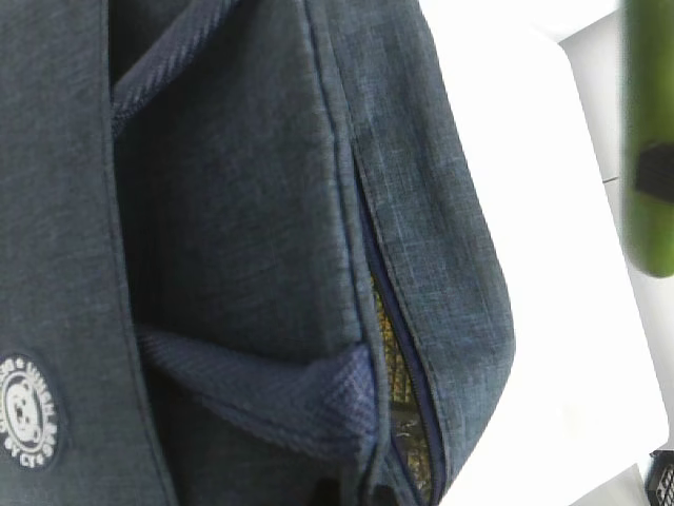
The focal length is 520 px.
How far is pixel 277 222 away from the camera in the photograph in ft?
0.419

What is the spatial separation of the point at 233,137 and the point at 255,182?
0.048 feet

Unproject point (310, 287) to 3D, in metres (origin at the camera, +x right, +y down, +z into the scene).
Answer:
(-0.006, 0.012, 0.121)

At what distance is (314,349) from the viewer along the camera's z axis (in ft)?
0.396

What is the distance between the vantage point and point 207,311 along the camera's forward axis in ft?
0.459

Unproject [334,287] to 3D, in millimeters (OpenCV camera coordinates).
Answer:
(-1, 12, 118)

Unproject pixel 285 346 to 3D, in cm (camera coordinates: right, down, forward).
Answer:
(-1.3, 2.7, 12.6)

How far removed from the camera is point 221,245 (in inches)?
5.42

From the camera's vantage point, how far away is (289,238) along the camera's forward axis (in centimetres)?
12.6

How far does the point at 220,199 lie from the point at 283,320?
0.037 m

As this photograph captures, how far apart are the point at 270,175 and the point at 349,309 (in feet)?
0.129

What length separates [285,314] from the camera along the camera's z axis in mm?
126

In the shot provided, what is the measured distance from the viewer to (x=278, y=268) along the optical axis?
5.01 inches

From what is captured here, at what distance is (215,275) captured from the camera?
139mm

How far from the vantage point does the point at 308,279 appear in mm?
122
